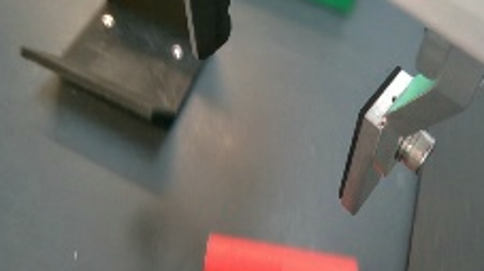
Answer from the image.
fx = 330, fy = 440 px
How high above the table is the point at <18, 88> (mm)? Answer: 0
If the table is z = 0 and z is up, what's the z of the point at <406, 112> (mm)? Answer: 153
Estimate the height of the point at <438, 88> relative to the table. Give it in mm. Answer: 165
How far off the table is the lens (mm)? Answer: 229
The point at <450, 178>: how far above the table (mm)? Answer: 26
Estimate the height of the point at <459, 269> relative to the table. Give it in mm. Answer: 34
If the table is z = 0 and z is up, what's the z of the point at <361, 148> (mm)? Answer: 134
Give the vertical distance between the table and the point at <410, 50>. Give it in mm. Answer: 0
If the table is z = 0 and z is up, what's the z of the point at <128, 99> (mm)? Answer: 36
